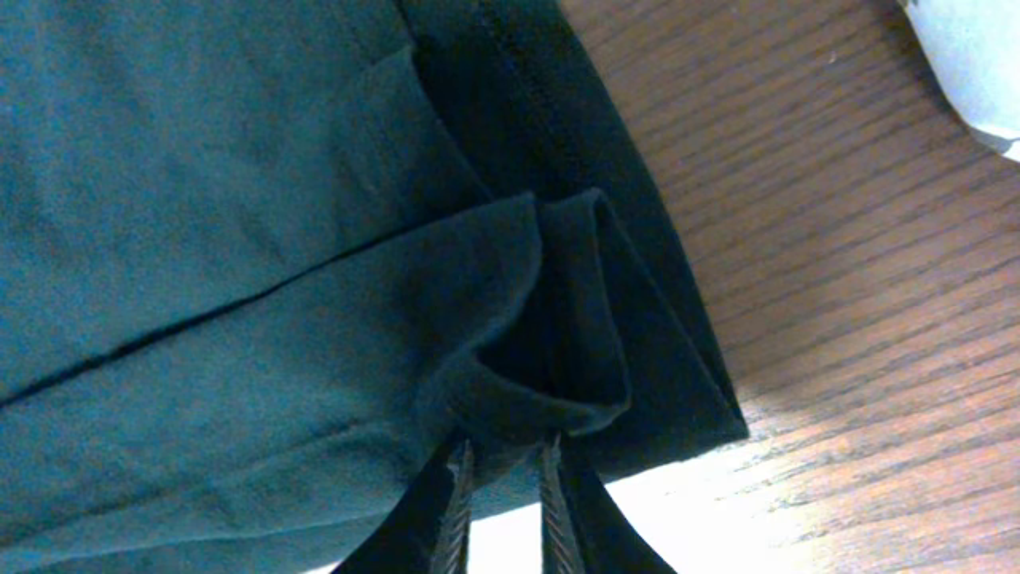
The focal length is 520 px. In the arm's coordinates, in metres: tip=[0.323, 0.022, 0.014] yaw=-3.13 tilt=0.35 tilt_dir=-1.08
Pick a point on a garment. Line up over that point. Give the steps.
Garment: pixel (338, 238)
Where the gripper would land: (513, 448)
Gap right in the picture ≈ -0.042 m
Gap up in the picture ≈ 0.042 m
Picture right, in the arm's axes = (cos(yaw), sin(yaw)) = (cos(-3.13), sin(-3.13)) = (-1.000, -0.012)
Picture up, in the arm's axes = (-sin(yaw), cos(yaw)) = (0.012, -1.000)
Move = gap right * picture right + gap up * picture up = -0.042 * (-1.000, -0.012) + 0.042 * (0.012, -1.000) = (0.043, -0.041) m
Goal = tip + move = (0.323, 0.022) + (0.043, -0.041) = (0.366, -0.019) m
Distance to move = sqrt(0.043^2 + (-0.041)^2) = 0.059 m
Lined up to begin with (within 0.02 m)? 0.059 >= 0.02, so no
